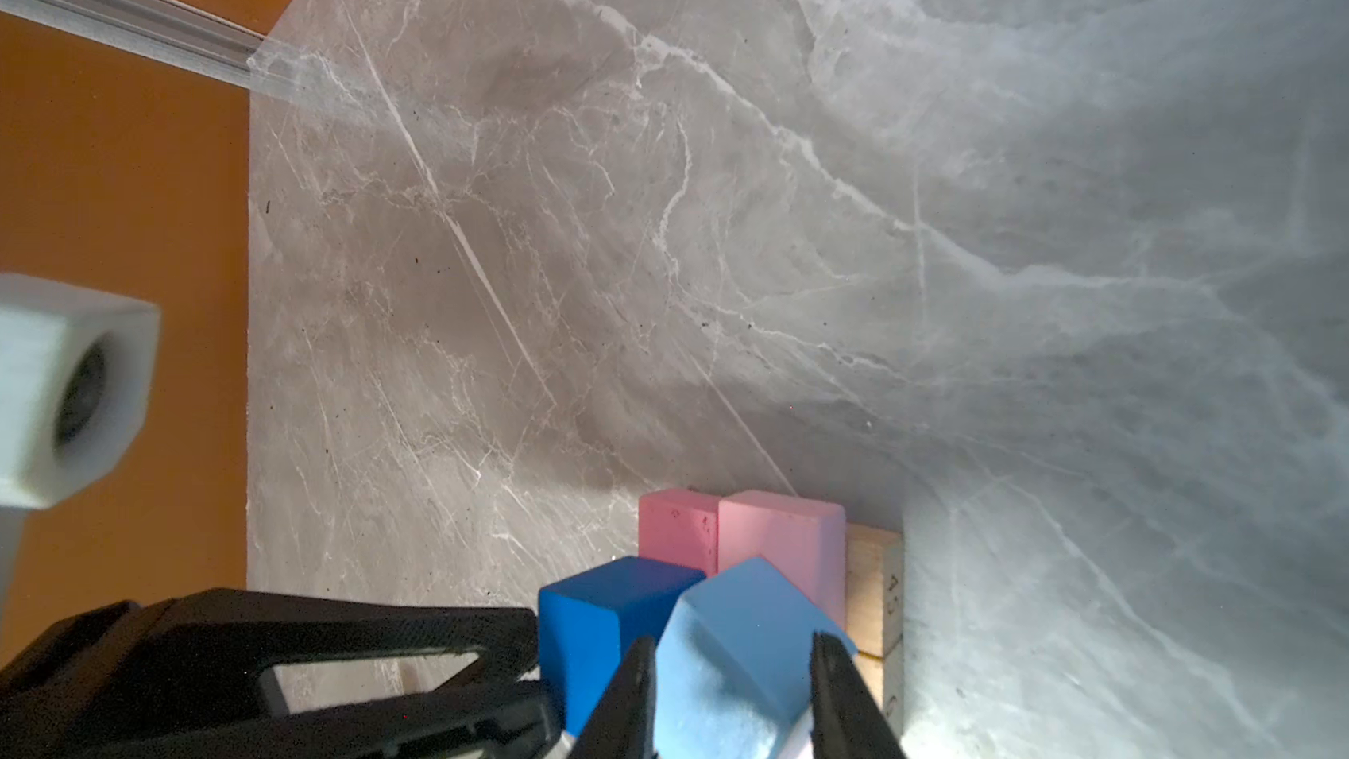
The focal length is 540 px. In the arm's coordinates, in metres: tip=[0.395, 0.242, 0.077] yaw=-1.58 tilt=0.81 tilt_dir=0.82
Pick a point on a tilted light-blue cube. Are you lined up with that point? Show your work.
Tilted light-blue cube: at (714, 721)
Going straight down, the gripper lands at: (759, 642)
Error right in the image ≈ -0.006 m
Error up in the image ≈ -0.012 m
Image right, in the arm's axes = (cos(yaw), sin(yaw)) = (cos(-1.58), sin(-1.58)) = (-0.009, -1.000)
Image up, in the arm's axes = (-sin(yaw), cos(yaw)) = (1.000, -0.009)
Move = error right × image right + error up × image up = -0.006 × (-0.009, -1.000) + (-0.012) × (1.000, -0.009) = (-0.012, 0.006) m
Target = tip + move = (0.395, 0.242) + (-0.012, 0.006) = (0.383, 0.248) m
Length of the move = √((-0.012)² + 0.006²) = 0.013 m
Lined up (within 0.02 m)? 0.013 < 0.02, so yes
